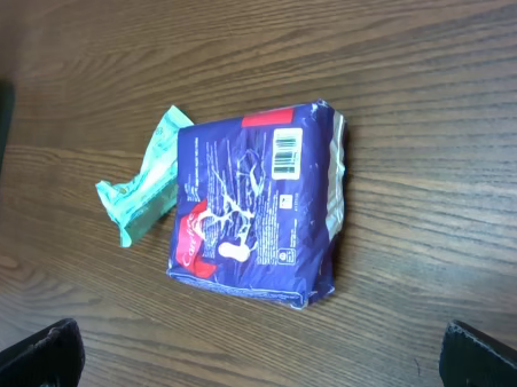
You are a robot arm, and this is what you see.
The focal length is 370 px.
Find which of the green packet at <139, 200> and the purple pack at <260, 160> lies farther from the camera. The green packet, by depth.
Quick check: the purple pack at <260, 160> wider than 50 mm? Yes.
